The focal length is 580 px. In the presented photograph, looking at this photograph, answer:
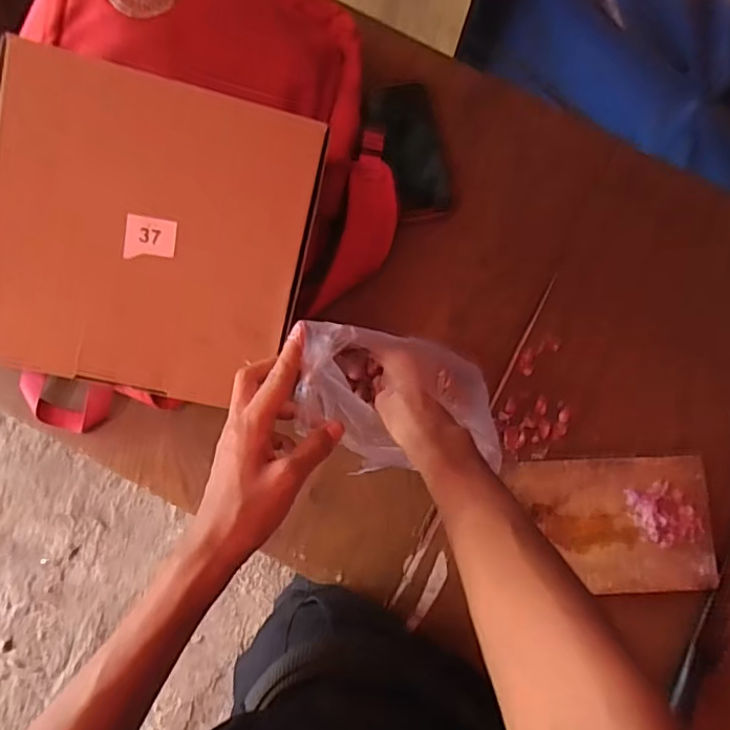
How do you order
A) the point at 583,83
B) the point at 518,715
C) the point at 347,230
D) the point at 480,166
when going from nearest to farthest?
the point at 518,715, the point at 347,230, the point at 480,166, the point at 583,83

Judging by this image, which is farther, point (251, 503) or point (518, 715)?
point (251, 503)

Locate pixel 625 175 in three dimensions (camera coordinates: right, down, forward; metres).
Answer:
(0.305, -0.222, 0.683)

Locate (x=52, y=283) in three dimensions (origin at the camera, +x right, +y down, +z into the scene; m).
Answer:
(-0.263, -0.068, 0.490)

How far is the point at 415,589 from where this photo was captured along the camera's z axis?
1.996ft

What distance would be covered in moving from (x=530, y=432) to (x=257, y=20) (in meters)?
0.49

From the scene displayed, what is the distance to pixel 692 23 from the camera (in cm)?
83.3

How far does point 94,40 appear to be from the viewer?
0.52 meters

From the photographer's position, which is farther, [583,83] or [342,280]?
[583,83]

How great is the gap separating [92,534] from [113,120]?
43.90 inches

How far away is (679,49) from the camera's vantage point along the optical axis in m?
0.88

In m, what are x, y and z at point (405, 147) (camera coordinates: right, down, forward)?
(0.046, -0.250, 0.669)

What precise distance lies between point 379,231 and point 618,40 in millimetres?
622

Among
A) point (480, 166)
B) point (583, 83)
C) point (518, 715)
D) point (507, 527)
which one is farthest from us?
point (583, 83)

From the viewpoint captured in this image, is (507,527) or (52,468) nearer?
(507,527)

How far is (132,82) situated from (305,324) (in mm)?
242

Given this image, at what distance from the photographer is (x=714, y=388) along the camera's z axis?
0.65 meters

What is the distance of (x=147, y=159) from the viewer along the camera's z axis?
0.48 metres

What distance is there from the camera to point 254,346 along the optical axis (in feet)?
1.72

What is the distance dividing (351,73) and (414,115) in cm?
9.6

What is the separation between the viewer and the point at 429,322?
25.57 inches

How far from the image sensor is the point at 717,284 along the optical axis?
27.17 inches

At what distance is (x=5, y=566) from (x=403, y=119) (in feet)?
4.20
